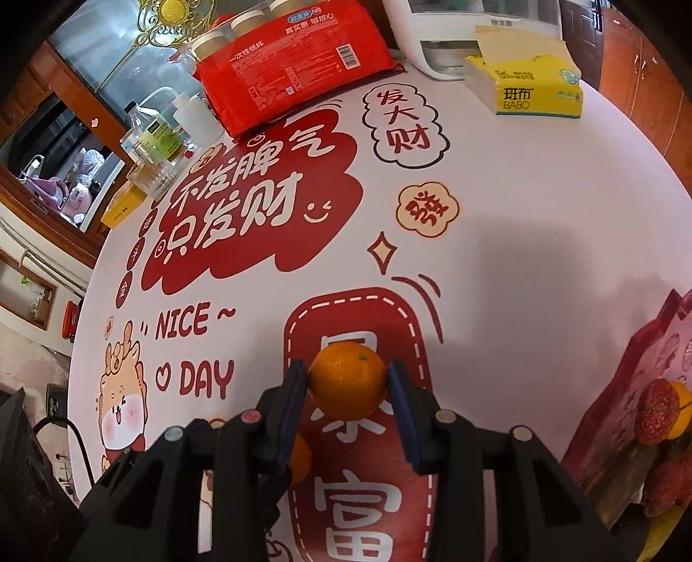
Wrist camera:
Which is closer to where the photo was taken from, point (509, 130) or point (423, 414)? Point (423, 414)
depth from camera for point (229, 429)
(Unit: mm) 70 millimetres
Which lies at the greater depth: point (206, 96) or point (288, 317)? Point (206, 96)
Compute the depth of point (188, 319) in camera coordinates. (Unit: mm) 225 millimetres
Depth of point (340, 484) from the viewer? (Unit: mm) 132 millimetres
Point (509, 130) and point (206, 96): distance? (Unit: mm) 413 millimetres
